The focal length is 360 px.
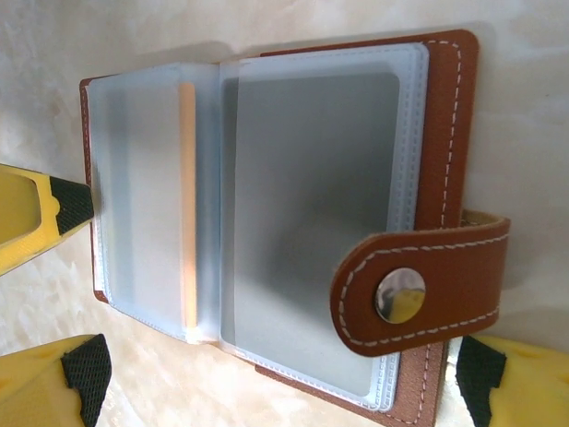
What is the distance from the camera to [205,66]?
0.12 meters

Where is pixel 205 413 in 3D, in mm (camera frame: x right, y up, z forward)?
(-34, -85, 152)

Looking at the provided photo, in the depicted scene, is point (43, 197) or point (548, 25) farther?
point (43, 197)

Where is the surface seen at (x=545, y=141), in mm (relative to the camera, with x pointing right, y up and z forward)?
(57, 16, 78)

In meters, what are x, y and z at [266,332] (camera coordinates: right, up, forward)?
(-0.006, -0.038, 0.114)

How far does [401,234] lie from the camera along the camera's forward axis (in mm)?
62

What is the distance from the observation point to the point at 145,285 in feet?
0.47

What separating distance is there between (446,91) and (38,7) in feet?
0.68

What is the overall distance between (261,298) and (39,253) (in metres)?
0.10

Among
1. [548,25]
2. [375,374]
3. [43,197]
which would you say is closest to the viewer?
[548,25]

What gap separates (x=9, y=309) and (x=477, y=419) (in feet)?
0.97

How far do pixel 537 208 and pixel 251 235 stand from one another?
0.07 metres

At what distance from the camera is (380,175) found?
0.292 feet

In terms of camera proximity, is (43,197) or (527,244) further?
(43,197)

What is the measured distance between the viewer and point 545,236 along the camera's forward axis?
8.0 centimetres

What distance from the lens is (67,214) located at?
147 millimetres

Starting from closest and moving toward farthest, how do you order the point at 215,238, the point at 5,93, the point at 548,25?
1. the point at 548,25
2. the point at 215,238
3. the point at 5,93

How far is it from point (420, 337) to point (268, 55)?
86 mm

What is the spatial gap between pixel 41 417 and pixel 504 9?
0.419 feet

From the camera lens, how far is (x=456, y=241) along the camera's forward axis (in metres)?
0.07

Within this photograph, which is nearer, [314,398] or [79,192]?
[314,398]

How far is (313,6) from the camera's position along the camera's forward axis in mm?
103

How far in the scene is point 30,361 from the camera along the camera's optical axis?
7.5 cm
